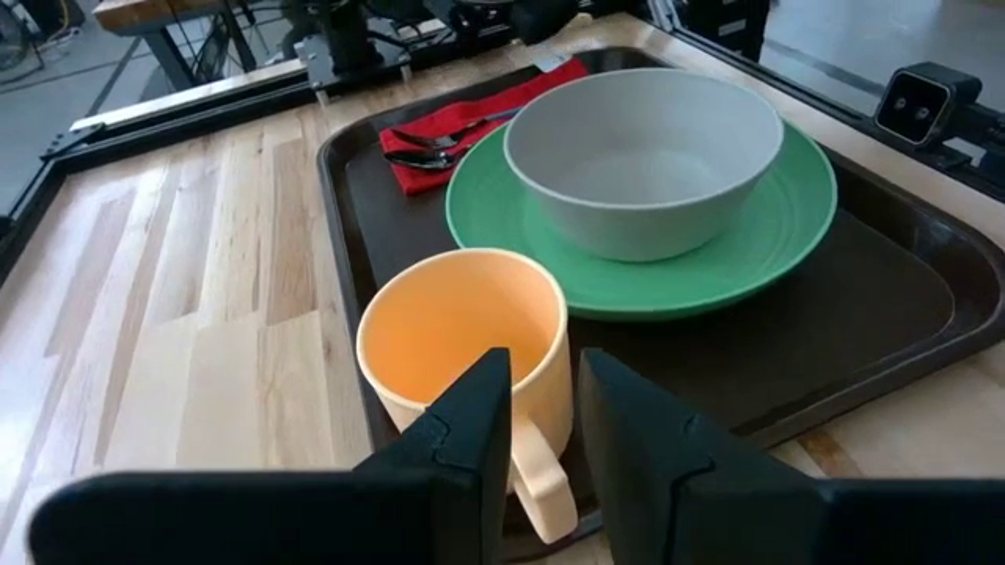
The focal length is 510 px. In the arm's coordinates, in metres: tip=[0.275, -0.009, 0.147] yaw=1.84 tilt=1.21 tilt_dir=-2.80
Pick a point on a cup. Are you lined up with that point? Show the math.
Cup: at (476, 298)
Going straight down, the gripper lands: below the image
Gap right in the image ≈ -0.041 m
Gap up in the image ≈ 0.114 m
Image right, in the arm's axes = (cos(yaw), sin(yaw)) = (cos(1.84), sin(1.84)) = (-0.266, 0.964)
Image up, in the arm's axes = (-sin(yaw), cos(yaw)) = (-0.964, -0.266)
Move = gap right · image right + gap up · image up = -0.041 · (-0.266, 0.964) + 0.114 · (-0.964, -0.266) = (-0.099, -0.070) m
Target = tip + move = (0.275, -0.009) + (-0.099, -0.070) = (0.176, -0.079) m
Length of the move = √((-0.099)² + (-0.070)²) = 0.121 m
Lined up (within 0.02 m)? 0.121 ≥ 0.02, so no
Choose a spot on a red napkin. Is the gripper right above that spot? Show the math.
Red napkin: at (437, 124)
Going straight down, the gripper lands: below the image
Gap right in the image ≈ -0.105 m
Gap up in the image ≈ 0.422 m
Image right, in the arm's axes = (cos(yaw), sin(yaw)) = (cos(1.84), sin(1.84)) = (-0.266, 0.964)
Image up, in the arm's axes = (-sin(yaw), cos(yaw)) = (-0.964, -0.266)
Move = gap right · image right + gap up · image up = -0.105 · (-0.266, 0.964) + 0.422 · (-0.964, -0.266) = (-0.379, -0.213) m
Target = tip + move = (0.275, -0.009) + (-0.379, -0.213) = (-0.104, -0.222) m
Length of the move = √((-0.379)² + (-0.213)²) = 0.435 m
Lined up (within 0.02 m)? 0.435 ≥ 0.02, so no
